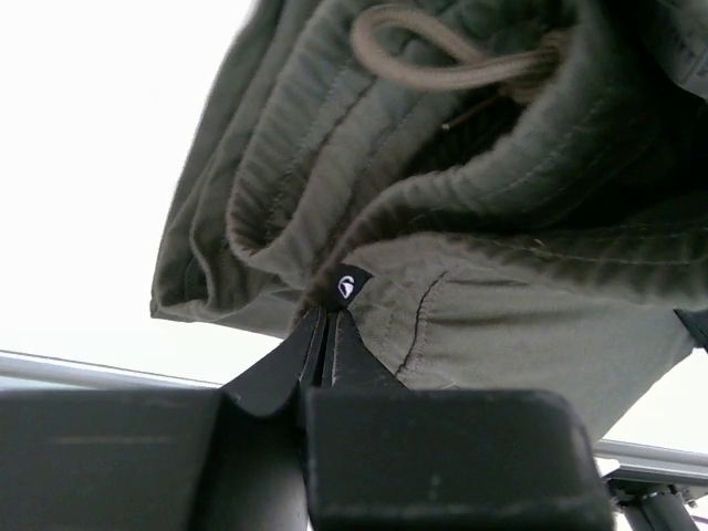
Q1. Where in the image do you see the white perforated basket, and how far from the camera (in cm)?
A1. Not visible.

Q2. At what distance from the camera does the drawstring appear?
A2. 12 cm.

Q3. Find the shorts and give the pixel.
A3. (x=465, y=300)

